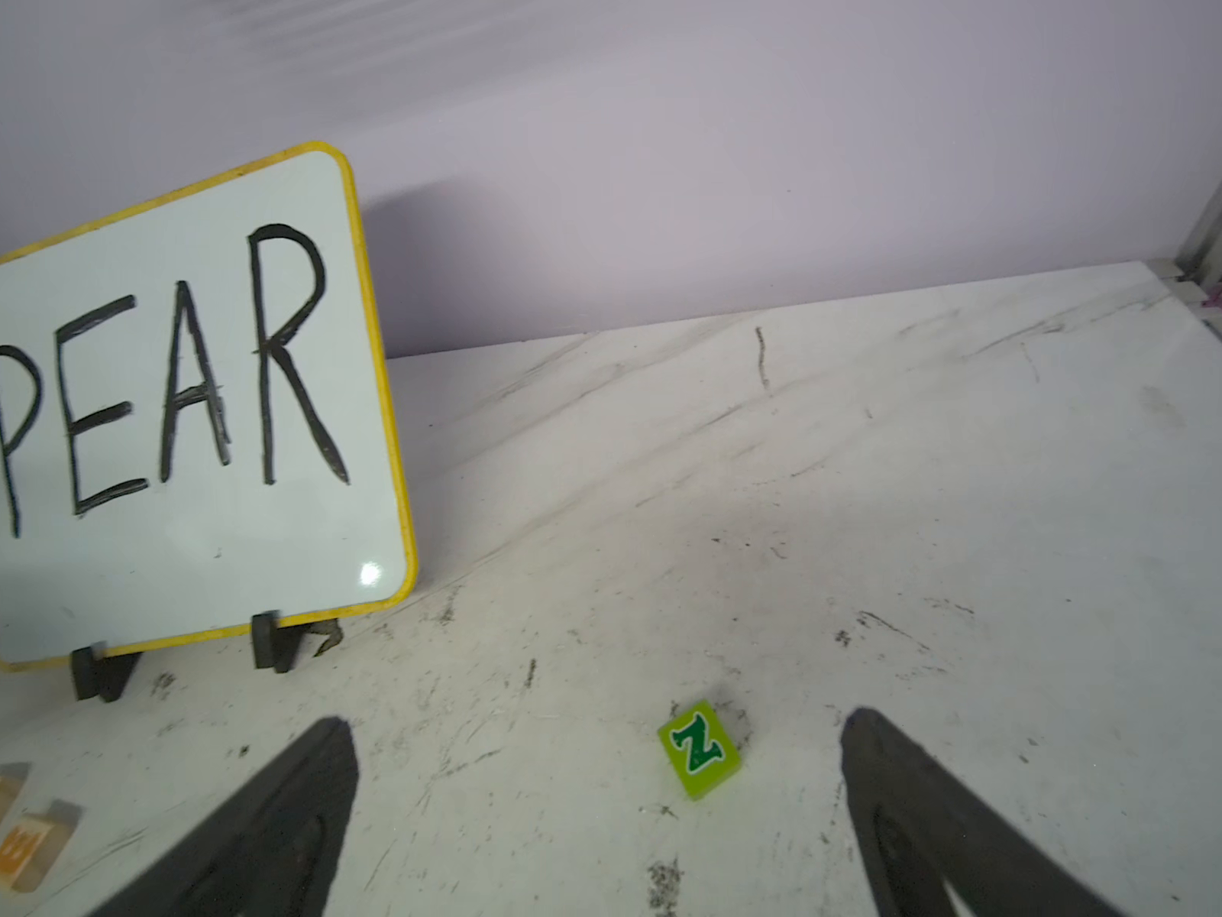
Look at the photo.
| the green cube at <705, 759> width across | 2.9 cm |
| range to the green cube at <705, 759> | 23.7 cm |
